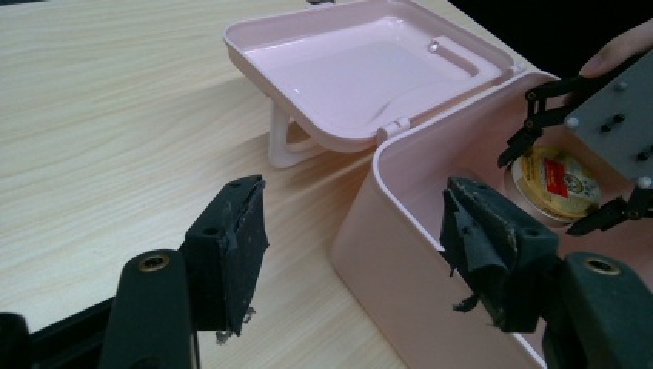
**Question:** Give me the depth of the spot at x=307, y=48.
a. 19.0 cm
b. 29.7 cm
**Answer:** b. 29.7 cm

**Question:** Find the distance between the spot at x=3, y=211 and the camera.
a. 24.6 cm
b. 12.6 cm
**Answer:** a. 24.6 cm

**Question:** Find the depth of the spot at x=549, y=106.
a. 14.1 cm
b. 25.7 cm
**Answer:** b. 25.7 cm

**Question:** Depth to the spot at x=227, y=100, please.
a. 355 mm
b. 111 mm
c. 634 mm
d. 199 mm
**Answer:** a. 355 mm

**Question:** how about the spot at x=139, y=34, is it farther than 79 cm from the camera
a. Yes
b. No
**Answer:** b. No

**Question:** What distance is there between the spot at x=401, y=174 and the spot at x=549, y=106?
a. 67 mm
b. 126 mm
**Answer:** b. 126 mm

